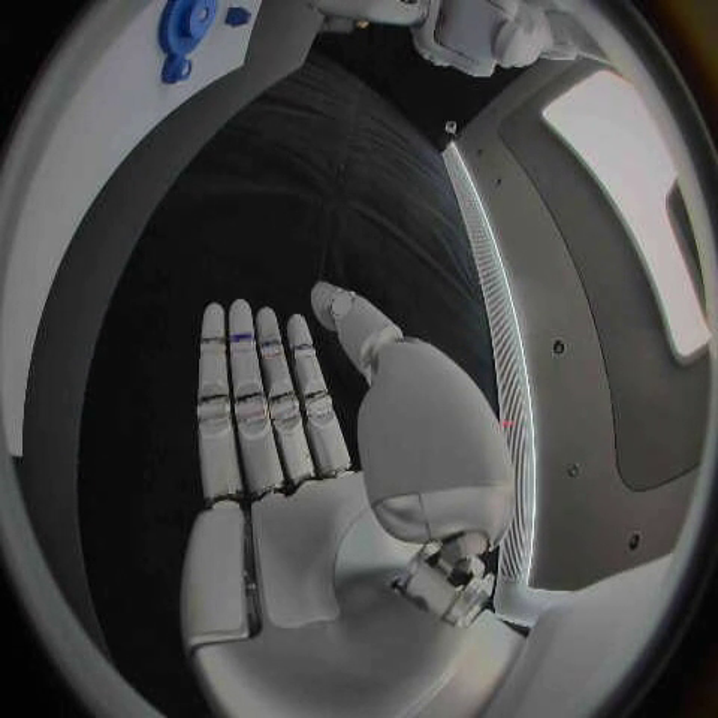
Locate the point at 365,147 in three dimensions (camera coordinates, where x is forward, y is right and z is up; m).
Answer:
(0.955, 0.077, 1.009)

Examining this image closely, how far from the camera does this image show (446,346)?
952mm

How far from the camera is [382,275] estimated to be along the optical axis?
794mm

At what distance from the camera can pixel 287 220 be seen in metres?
0.60

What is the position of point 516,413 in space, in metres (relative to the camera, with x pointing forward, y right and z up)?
(1.112, 1.130, -0.300)

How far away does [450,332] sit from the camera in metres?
1.00

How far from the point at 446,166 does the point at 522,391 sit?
200.2 cm

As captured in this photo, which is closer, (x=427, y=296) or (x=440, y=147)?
(x=427, y=296)

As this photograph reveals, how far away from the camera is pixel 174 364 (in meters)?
0.37

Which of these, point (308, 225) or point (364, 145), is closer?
point (308, 225)

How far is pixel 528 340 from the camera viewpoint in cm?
113.3

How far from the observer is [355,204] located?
0.80m

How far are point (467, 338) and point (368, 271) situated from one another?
0.73 metres

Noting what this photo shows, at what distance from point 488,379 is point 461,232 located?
985mm

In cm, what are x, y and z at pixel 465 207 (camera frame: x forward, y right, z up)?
(152.2, 105.7, 113.9)

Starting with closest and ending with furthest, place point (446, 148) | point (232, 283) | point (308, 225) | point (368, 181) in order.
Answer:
point (232, 283)
point (308, 225)
point (368, 181)
point (446, 148)

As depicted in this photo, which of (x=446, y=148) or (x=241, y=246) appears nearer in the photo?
(x=241, y=246)

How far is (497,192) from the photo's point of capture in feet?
4.38

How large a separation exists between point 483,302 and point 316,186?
4.420 ft

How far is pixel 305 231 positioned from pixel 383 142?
40.64 inches

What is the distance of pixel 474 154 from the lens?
1513 mm

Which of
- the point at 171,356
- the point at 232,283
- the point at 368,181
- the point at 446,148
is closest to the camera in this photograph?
the point at 171,356

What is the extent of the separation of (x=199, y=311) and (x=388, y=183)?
107.9 centimetres
